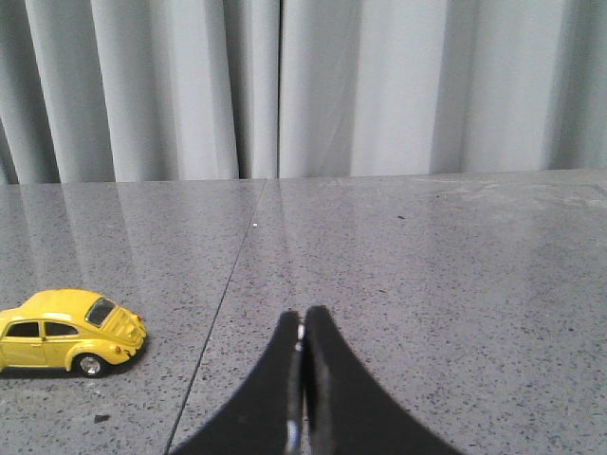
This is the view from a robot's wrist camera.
Query: What's the spacing between the jaw tips and the yellow beetle seen at (68, 329)? (Unit: centimetres)
Result: 21 cm.
